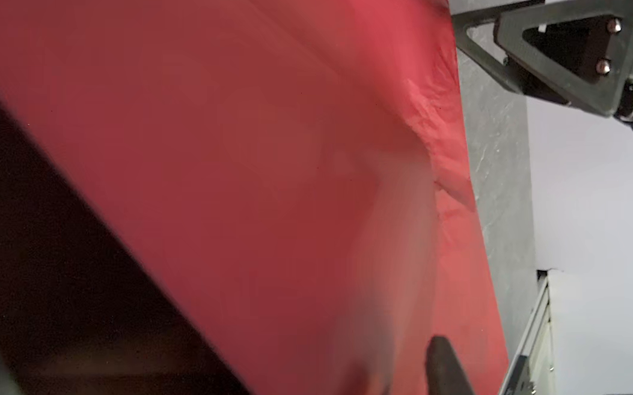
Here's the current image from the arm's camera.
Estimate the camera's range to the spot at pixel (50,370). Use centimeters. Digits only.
11.7
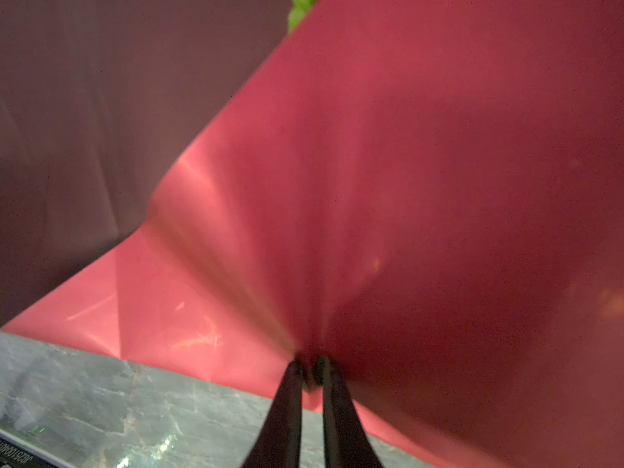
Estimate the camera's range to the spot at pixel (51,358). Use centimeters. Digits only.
15.8
